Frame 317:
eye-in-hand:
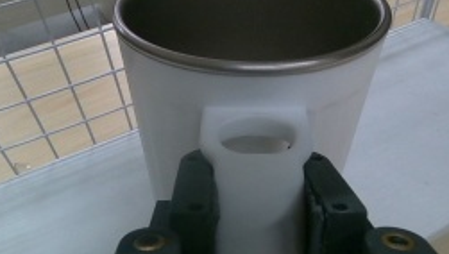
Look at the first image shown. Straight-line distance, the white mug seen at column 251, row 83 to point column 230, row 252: 4 centimetres.
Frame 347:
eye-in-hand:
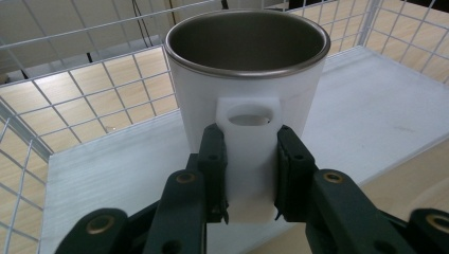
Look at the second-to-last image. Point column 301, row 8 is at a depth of 18 centimetres.
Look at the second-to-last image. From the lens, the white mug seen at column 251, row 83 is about 9 centimetres away.
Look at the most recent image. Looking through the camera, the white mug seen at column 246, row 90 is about 10 centimetres away.
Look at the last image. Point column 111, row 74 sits 33 centimetres from the camera.
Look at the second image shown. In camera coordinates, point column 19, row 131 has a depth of 19 centimetres.
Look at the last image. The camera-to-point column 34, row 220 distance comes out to 18 centimetres.
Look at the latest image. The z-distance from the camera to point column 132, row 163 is 20 centimetres.
